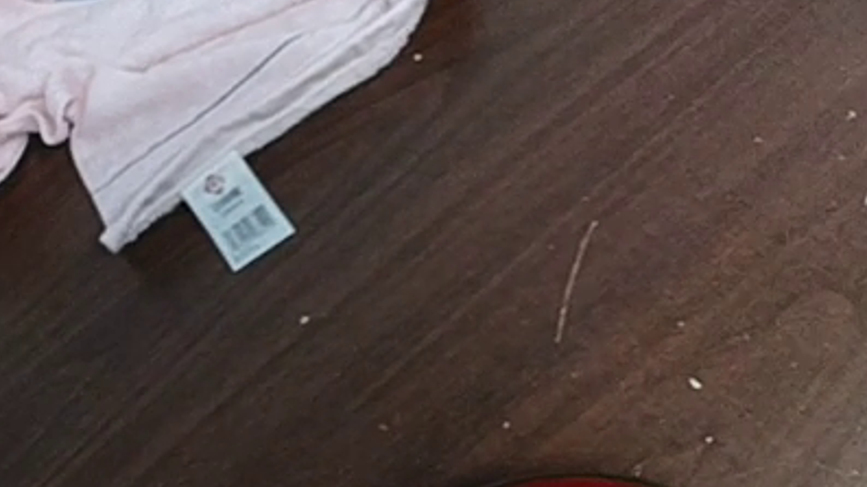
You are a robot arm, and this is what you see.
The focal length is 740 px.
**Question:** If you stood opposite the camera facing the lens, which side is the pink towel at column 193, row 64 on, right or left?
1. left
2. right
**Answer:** 2

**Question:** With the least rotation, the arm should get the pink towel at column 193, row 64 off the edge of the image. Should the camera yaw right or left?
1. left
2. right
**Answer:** 2

